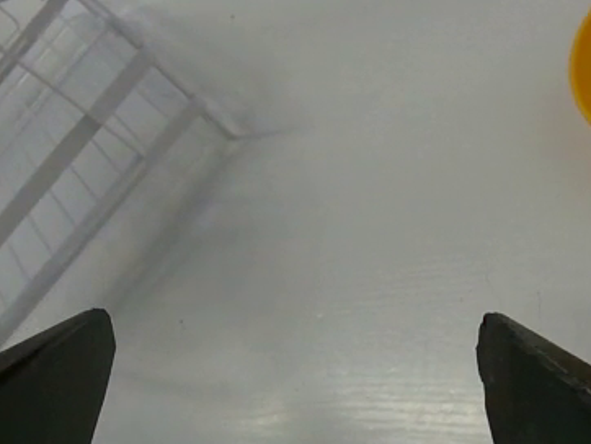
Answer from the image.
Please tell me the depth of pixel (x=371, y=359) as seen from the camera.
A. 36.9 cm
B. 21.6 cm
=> A
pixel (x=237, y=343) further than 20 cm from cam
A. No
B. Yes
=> B
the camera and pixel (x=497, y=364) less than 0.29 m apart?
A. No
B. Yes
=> B
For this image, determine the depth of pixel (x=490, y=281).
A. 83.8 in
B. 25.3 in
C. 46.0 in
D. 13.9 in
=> D
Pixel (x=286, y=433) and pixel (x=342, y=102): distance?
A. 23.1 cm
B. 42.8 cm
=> A
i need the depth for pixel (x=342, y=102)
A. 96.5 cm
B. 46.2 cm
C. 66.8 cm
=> B
